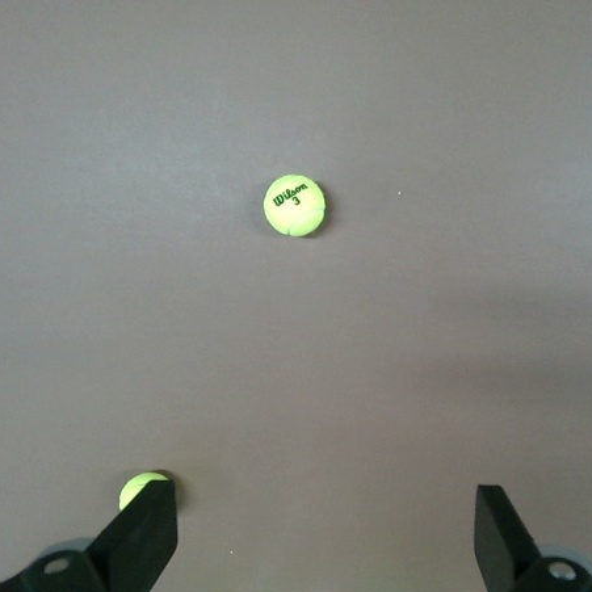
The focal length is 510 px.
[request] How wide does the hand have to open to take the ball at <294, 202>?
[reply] Maybe 2.6 in.
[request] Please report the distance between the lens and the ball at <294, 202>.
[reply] Its depth is about 22.1 in.
